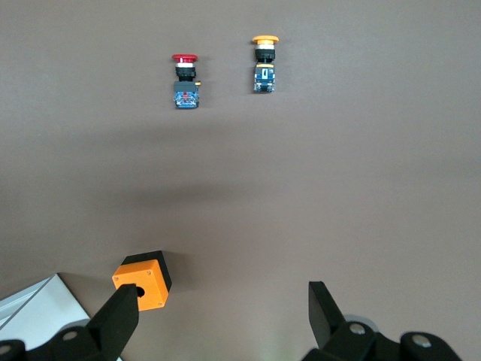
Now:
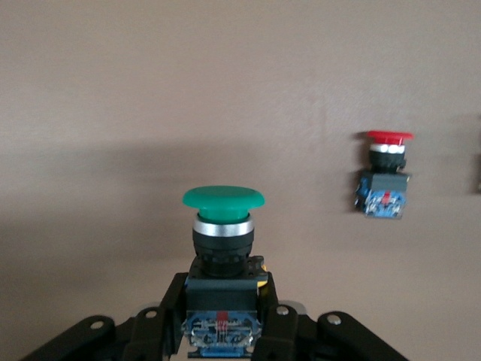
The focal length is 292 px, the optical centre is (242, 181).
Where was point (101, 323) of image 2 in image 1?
on the gripper
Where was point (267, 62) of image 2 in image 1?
[111, 15]
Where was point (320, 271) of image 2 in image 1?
[165, 147]
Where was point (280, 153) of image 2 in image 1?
[128, 73]
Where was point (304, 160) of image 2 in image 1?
[143, 77]
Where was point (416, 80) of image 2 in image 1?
[204, 21]
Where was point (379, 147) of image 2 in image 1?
[178, 64]
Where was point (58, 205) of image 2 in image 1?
[1, 113]
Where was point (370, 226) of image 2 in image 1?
[191, 117]
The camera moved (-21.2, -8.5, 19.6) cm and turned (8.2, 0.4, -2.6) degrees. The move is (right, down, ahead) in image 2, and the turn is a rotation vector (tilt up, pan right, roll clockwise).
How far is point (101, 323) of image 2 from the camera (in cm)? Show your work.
Match in image 1: it moves with the camera, so can't triangulate
Depth by eye ~ 10.8 cm
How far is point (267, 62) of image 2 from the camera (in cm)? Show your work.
Match in image 1: (111, 15)
Lens distortion: small
Without the rotation = (111, 15) rotated by (-8.2, -0.4, 2.6) degrees = (124, 61)
Parallax in x = 124 - 267 = -143 px
Pixels from centre = 124 - 242 = -118 px
Depth = (focal length * move right - pixels from centre * move ahead) / parallax = (292 * (-21.2) - (-118) * 19.6) / (-143) = (-6190.4 - (-2312.8)) / (-143) = -3877.6 / (-143) = 27.1 cm
